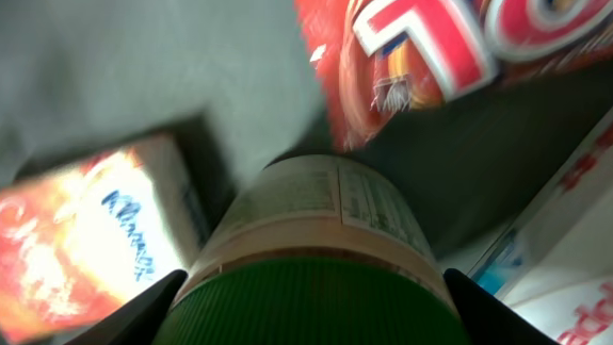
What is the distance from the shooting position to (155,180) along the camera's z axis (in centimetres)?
9.6

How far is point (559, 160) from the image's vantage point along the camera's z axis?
11.1 centimetres

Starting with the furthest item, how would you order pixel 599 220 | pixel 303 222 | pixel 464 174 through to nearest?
1. pixel 464 174
2. pixel 599 220
3. pixel 303 222

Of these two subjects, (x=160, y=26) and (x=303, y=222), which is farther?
(x=160, y=26)

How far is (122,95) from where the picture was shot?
0.116 metres

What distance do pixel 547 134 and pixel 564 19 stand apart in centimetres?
4.4

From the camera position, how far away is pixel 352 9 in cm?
8.3

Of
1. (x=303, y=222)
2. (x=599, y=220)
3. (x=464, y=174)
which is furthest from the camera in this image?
(x=464, y=174)

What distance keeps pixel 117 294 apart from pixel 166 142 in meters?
0.048

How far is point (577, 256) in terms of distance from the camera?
0.324ft

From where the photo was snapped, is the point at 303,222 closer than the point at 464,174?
Yes

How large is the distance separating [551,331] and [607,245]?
32 mm

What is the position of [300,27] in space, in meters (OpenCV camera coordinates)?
(-0.002, -0.044, 0.104)

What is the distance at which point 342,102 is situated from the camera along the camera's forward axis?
91 millimetres

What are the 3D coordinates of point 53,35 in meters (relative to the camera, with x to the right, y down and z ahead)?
(-0.081, -0.044, 0.111)

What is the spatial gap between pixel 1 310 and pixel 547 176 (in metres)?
0.180

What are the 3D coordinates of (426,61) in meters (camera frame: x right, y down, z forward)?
(0.028, -0.026, 0.080)

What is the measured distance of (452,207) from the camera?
12.0 cm

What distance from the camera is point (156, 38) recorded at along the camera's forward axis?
4.28 inches

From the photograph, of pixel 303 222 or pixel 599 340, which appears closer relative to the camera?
pixel 303 222

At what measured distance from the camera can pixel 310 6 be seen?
0.089m

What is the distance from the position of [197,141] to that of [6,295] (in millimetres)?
74

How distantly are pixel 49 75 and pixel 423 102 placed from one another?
0.120 meters
